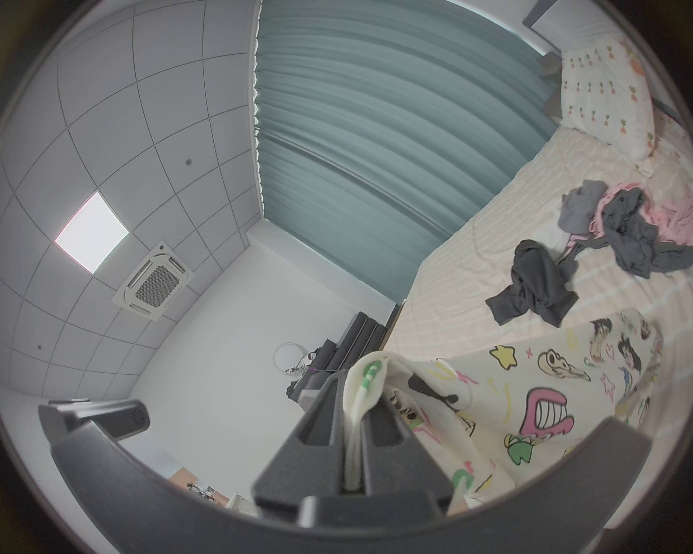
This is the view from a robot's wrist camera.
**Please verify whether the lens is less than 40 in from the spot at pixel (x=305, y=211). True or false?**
False

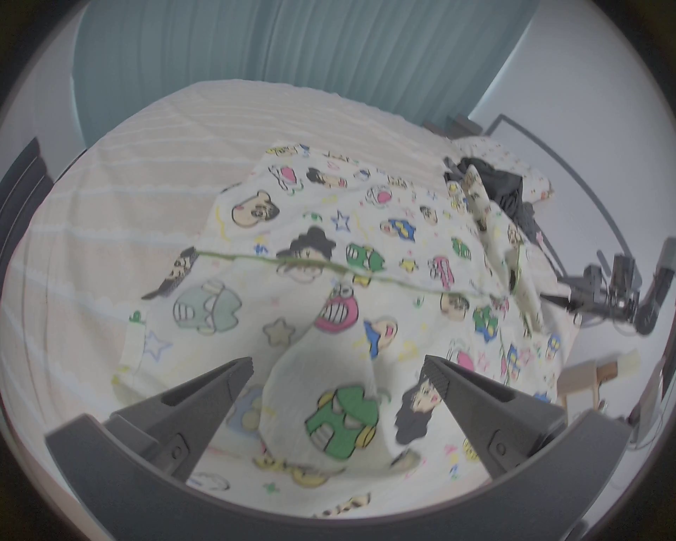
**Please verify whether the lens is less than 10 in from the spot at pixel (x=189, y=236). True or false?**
True

